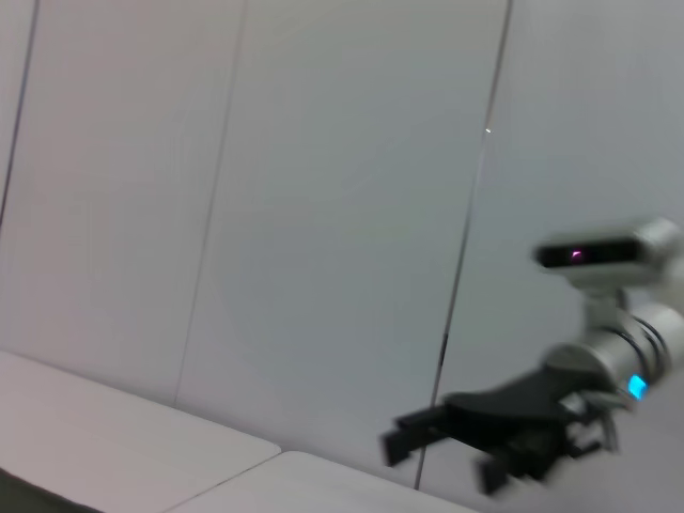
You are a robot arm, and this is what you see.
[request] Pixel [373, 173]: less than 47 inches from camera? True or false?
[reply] True
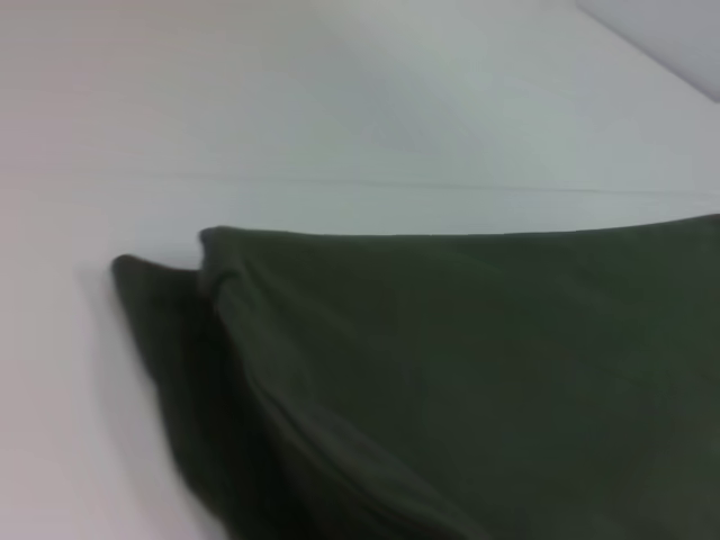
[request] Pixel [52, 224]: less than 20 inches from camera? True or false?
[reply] True
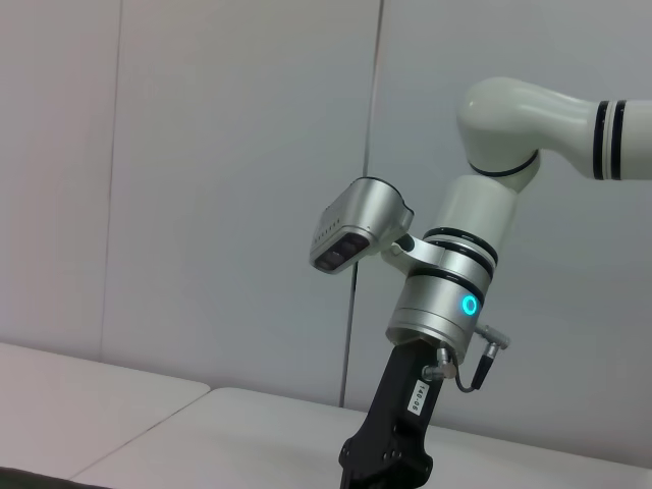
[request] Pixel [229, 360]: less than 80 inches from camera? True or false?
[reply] True
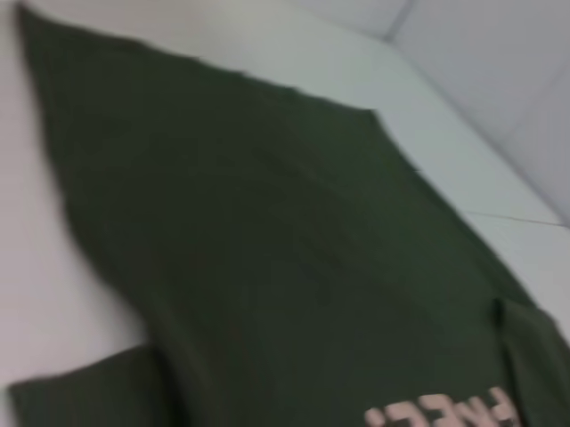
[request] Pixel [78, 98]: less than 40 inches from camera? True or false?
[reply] True
